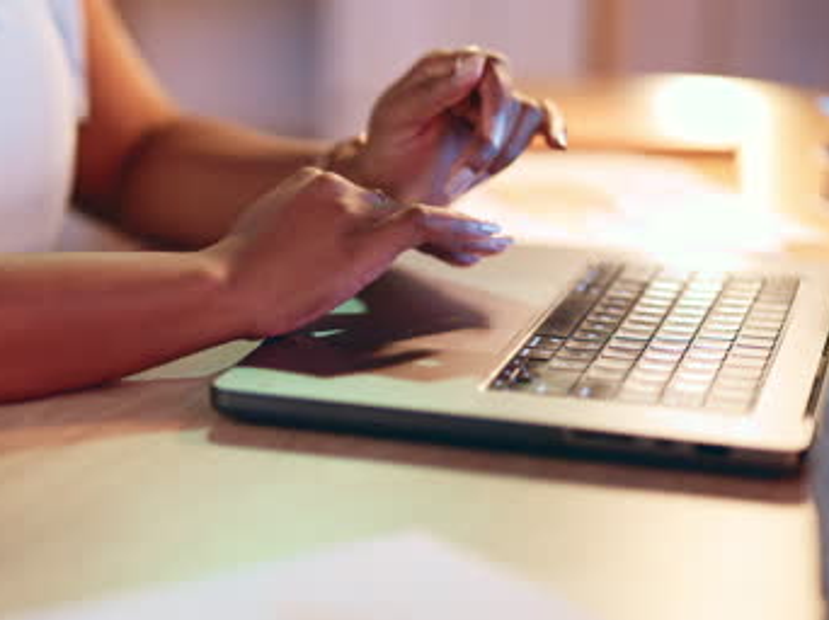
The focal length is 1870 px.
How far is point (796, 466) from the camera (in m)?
0.67
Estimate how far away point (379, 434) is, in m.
0.70
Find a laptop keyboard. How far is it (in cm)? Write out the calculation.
Position in the image: (658, 337)
Opposite edges: (498, 374), (784, 323)
Apparent size = √((784 − 498)² + (374 − 323)²) = 291 px
Physical size ≈ 12.0 cm
Distance from the camera = focal length × physical size ÷ apparent size = 1870 × 12.0 ÷ 291 = 77.1 cm
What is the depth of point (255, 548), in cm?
62.5
